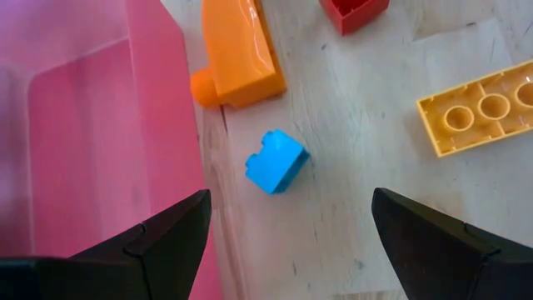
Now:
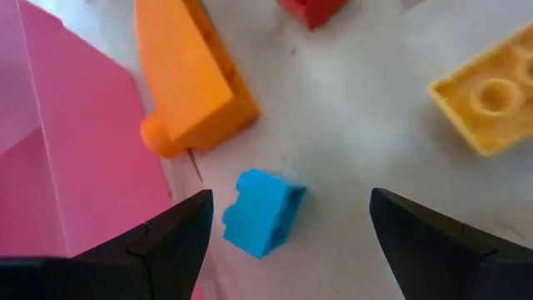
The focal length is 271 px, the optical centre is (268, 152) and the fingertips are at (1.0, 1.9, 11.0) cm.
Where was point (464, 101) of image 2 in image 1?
[438, 116]
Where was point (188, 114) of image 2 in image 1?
[236, 78]
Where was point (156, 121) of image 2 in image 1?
[207, 77]
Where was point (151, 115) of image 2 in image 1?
[203, 71]
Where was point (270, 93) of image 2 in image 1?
[297, 75]
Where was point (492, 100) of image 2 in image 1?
[457, 120]
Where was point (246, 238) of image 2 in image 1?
[262, 179]
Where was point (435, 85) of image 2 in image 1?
[421, 101]
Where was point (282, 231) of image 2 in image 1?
[287, 181]
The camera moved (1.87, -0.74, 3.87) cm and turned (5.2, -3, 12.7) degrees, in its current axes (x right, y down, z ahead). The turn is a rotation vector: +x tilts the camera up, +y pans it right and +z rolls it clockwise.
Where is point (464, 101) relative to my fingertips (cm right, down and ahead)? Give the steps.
Same point in image 1: (438, 116)
Lens distortion: small
With the camera's turn undone = (438, 116) rotated by (-5.2, 3, -12.7) degrees = (446, 101)
Shift in x = 446 − 464 = -18 px
Pixels from centre = 446 − 268 = 178 px
Depth = (focal length × move right − pixels from centre × move ahead) / shift = (271 × 1.87 − 178 × 3.87) / (-18) = (506.77 − 688.86) / (-18) = -182.09 / (-18) = 10.1 cm
Right of the camera = (x − centre x) × depth / focal length = (464 − 268) × 10.1 / 271 = 7.3 cm
Down from the camera = (y − centre y) × depth / focal length = (101 − 152) × 10.1 / 271 = -1.9 cm
From the fingertips = (right, down, depth) − fingertips = (7.3, -1.9, 10.1) − (1.0, 1.9, 11.0) = (6.3, -3.8, -0.9) cm
Would closing now pinch that exact spot? no
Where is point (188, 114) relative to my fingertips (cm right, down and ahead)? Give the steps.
Same point in image 1: (236, 78)
Lens distortion: small
With the camera's turn undone = (236, 78) rotated by (-5.2, 3, -12.7) degrees = (238, 111)
Shift in x = 238 − 188 = 50 px
Pixels from centre = 238 − 268 = -30 px
Depth = (focal length × move right − pixels from centre × move ahead) / shift = (271 × 1.87 − (-30) × 3.87) / 50 = (506.77 − (-116.1)) / 50 = 622.87 / 50 = 12.5 cm
Right of the camera = (x − centre x) × depth / focal length = (188 − 268) × 12.5 / 271 = -3.7 cm
Down from the camera = (y − centre y) × depth / focal length = (114 − 152) × 12.5 / 271 = -1.8 cm
From the fingertips = (right, down, depth) − fingertips = (-3.7, -1.8, 12.5) − (1.0, 1.9, 11.0) = (-4.7, -3.7, 1.5) cm
Would closing now pinch that exact spot? no
